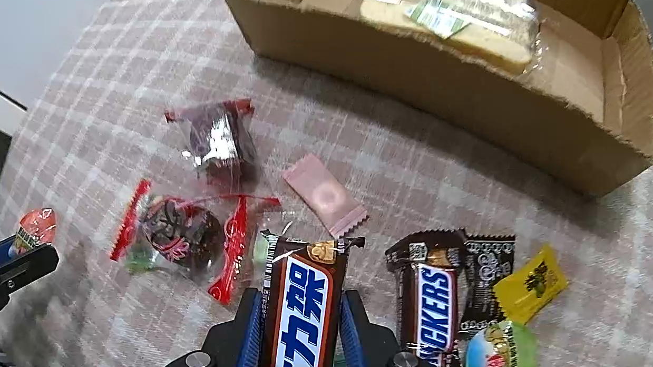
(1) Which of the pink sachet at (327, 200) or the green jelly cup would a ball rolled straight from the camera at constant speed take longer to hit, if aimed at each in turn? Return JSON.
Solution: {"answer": "the pink sachet"}
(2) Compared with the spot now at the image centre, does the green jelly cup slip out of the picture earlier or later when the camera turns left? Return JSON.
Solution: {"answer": "earlier"}
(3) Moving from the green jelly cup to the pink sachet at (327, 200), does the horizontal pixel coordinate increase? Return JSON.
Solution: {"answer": "no"}
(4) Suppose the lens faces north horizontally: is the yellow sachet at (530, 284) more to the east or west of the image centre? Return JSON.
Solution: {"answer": "east"}
